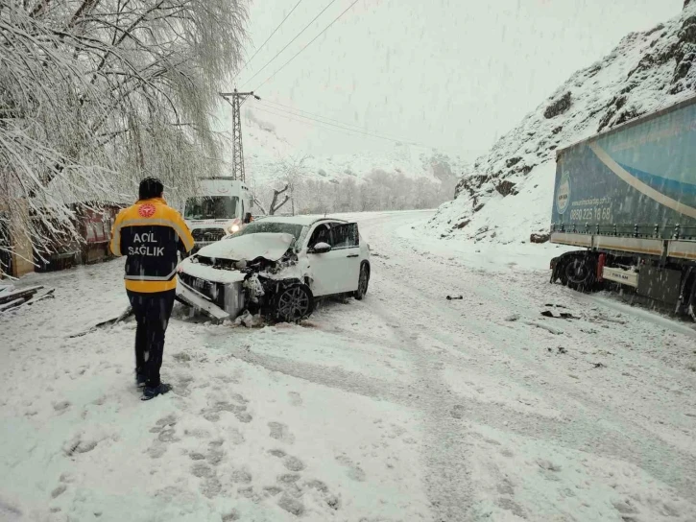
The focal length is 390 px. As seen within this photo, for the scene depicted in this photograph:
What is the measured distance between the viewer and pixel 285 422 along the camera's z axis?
3.34 meters

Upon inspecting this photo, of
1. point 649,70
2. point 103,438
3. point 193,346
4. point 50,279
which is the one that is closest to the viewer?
point 103,438

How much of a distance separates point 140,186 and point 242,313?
9.30 feet

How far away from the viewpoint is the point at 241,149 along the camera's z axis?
1113 inches

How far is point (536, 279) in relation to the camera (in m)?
11.4

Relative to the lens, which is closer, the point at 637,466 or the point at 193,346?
the point at 637,466

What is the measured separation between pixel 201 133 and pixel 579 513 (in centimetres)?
1123

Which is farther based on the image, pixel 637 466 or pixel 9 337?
pixel 9 337

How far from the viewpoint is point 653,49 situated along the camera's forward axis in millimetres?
22284

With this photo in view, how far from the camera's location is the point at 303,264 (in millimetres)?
6337

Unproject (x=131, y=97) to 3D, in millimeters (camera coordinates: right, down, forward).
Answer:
(-4397, -3313, 7888)

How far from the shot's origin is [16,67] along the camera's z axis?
13.6 ft

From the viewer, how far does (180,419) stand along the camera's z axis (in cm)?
322

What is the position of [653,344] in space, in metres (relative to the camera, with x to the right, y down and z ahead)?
(4.59, 1.25, 5.84)

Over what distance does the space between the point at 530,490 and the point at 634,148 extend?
793 cm

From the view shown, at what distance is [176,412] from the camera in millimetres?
3325

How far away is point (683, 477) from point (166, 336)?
17.6 feet

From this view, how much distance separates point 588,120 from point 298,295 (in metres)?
26.3

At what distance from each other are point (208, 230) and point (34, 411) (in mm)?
9769

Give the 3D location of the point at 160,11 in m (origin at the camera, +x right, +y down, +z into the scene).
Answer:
(-4.21, -5.62, 8.76)

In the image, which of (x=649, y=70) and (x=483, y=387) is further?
(x=649, y=70)

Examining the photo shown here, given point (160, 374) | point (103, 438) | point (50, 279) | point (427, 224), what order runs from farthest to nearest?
1. point (427, 224)
2. point (50, 279)
3. point (160, 374)
4. point (103, 438)

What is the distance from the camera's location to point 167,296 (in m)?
3.56
